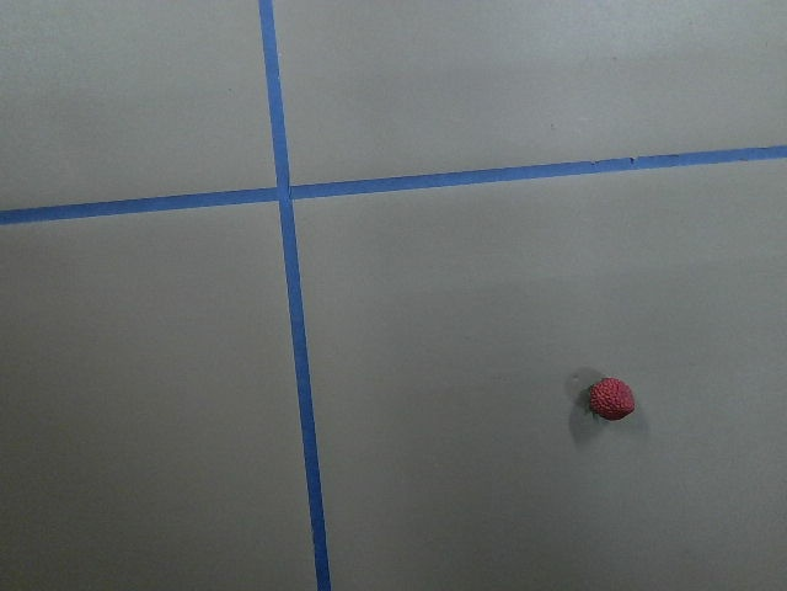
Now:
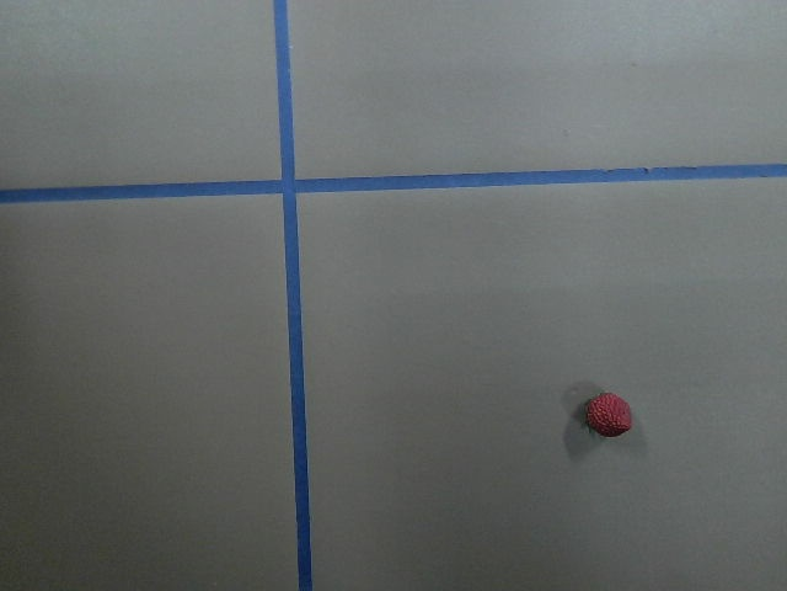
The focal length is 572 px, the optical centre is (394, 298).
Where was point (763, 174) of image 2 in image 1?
[742, 158]
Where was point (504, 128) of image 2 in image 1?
[493, 125]
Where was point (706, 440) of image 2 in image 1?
[705, 417]
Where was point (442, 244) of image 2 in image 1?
[439, 242]
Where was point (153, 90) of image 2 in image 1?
[142, 104]
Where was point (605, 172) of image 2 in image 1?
[593, 164]
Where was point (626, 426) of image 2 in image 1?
[629, 409]
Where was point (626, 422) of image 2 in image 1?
[629, 405]
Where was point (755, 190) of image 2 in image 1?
[736, 173]
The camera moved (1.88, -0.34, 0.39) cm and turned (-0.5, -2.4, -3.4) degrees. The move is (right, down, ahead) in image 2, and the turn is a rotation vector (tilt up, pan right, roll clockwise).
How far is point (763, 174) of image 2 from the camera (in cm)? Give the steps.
In image 1: (742, 158)
Lens distortion: small
Without the rotation = (742, 158) rotated by (0.5, 2.4, 3.4) degrees = (785, 171)
Parallax in x = 785 - 763 = 22 px
Pixels from centre = 785 - 394 = 391 px
Depth = (focal length * move right - pixels from centre * move ahead) / parallax = (572 * 1.88 - 391 * 0.39) / 22 = (1075.36 - 152.49) / 22 = 922.87 / 22 = 41.9 cm
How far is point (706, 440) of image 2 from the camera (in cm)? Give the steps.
In image 1: (705, 417)
Lens distortion: small
Without the rotation = (705, 417) rotated by (0.5, 2.4, 3.4) degrees = (728, 434)
Parallax in x = 728 - 706 = 22 px
Pixels from centre = 728 - 394 = 334 px
Depth = (focal length * move right - pixels from centre * move ahead) / parallax = (572 * 1.88 - 334 * 0.39) / 22 = (1075.36 - 130.26) / 22 = 945.1 / 22 = 43.0 cm
